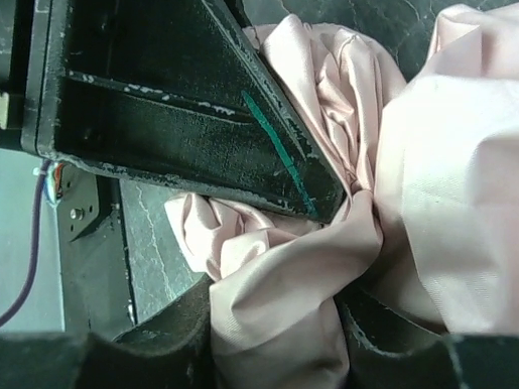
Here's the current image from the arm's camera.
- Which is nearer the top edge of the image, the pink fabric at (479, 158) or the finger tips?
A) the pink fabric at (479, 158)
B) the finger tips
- A) the pink fabric at (479, 158)
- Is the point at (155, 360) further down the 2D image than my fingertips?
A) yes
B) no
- A) yes
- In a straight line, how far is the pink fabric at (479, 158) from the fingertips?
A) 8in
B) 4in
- B) 4in
